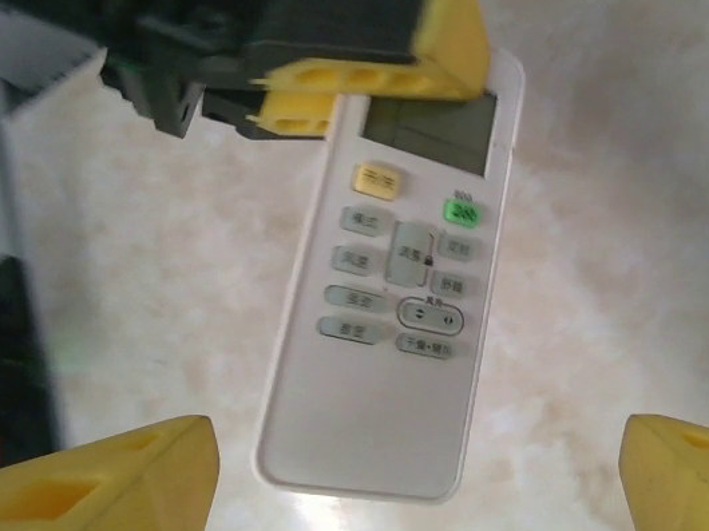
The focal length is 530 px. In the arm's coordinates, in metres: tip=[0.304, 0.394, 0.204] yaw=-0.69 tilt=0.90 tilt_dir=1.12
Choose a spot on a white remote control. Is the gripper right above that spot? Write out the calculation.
White remote control: at (389, 305)
Going straight down, the gripper lands at: (472, 451)
Error right in the image ≈ -0.015 m
Error up in the image ≈ 0.034 m
Image right, in the arm's axes = (cos(yaw), sin(yaw)) = (cos(-0.69), sin(-0.69)) = (0.771, -0.637)
Image up, in the arm's axes = (-sin(yaw), cos(yaw)) = (0.637, 0.771)
Move = error right · image right + error up · image up = -0.015 · (0.771, -0.637) + 0.034 · (0.637, 0.771) = (0.010, 0.036) m
Goal = tip + move = (0.304, 0.394) + (0.010, 0.036) = (0.314, 0.430) m
Distance to move = √(0.010² + 0.036²) = 0.037 m
Lined up (within 0.02 m)? 0.037 ≥ 0.02, so no
